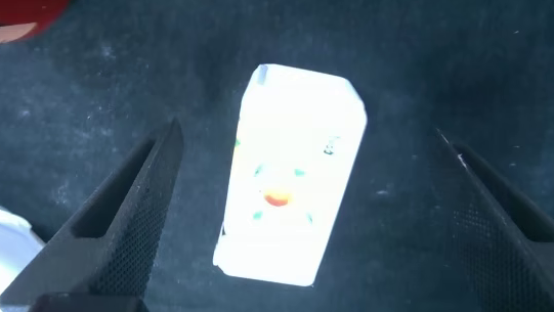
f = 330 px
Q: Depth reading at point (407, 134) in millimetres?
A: 146 millimetres
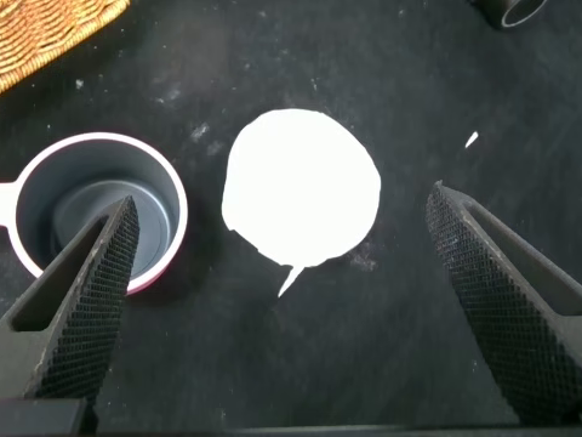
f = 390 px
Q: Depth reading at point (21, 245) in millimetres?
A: 175 millimetres
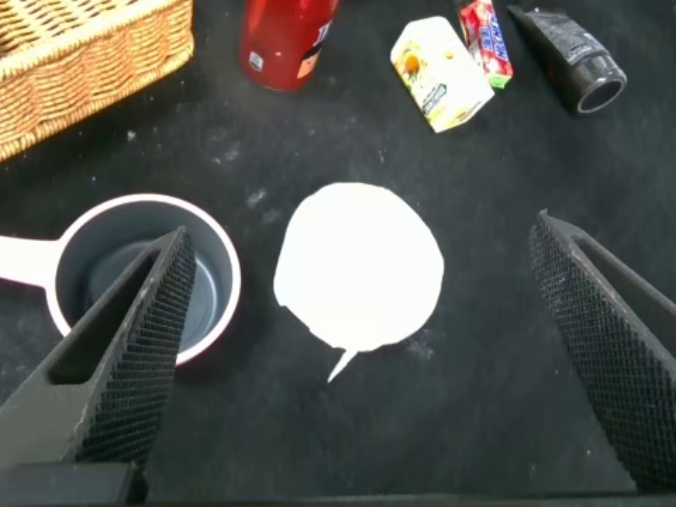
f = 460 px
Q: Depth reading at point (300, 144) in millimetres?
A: 331 millimetres
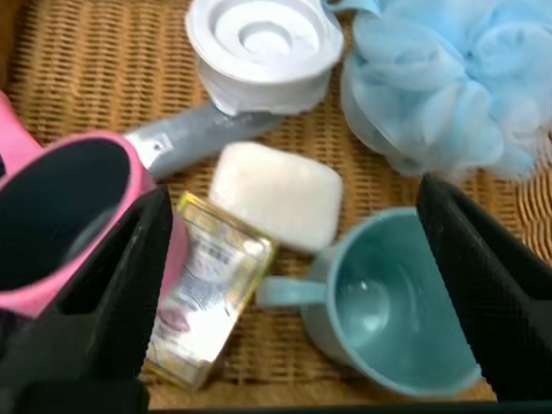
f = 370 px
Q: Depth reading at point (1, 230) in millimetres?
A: 172 millimetres
